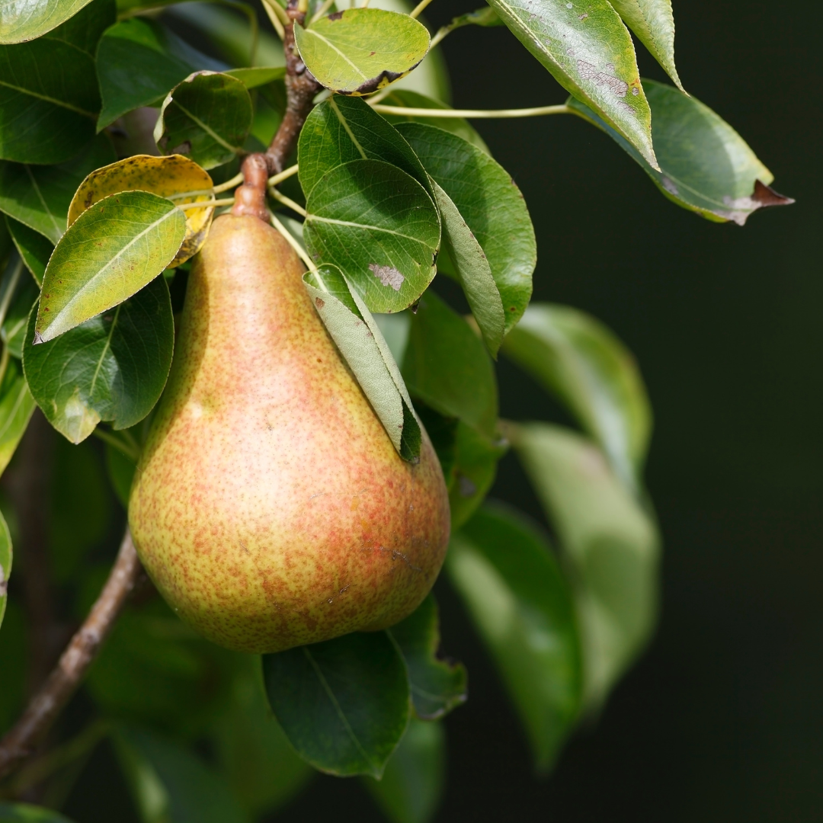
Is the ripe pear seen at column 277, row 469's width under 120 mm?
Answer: yes
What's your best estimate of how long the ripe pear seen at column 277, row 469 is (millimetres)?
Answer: 91 mm
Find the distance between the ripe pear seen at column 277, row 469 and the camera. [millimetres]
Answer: 314 mm
